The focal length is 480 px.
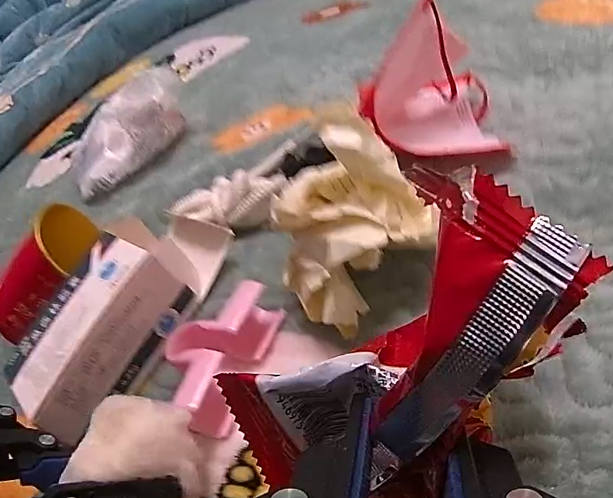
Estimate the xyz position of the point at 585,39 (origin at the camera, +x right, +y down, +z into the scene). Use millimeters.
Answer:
(203, -168, 297)

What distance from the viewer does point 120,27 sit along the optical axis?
0.725 meters

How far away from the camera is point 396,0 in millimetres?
506

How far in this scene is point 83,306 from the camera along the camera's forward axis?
0.720 ft

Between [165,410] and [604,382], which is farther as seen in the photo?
[165,410]

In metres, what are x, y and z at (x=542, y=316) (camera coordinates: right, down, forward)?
(0.041, 0.012, 0.076)

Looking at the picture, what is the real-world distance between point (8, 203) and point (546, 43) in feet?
2.041

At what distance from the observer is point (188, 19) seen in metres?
0.771

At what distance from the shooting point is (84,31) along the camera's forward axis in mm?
735

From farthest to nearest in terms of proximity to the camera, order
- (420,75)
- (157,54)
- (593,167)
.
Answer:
1. (157,54)
2. (420,75)
3. (593,167)

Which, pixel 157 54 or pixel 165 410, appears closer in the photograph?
pixel 165 410

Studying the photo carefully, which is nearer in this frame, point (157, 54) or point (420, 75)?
point (420, 75)

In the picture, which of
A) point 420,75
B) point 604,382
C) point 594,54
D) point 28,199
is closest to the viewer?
point 604,382

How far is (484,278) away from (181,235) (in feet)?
0.751

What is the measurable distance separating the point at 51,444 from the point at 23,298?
0.405ft

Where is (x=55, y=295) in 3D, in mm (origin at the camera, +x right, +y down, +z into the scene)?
(-140, 22, 238)

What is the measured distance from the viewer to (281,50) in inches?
19.69

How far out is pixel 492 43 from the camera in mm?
334

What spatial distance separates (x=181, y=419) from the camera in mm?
166

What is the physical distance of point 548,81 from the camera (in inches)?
10.64

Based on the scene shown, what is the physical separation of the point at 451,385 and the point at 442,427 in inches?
0.45

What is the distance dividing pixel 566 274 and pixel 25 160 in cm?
77.2

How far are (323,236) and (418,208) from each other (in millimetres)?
39
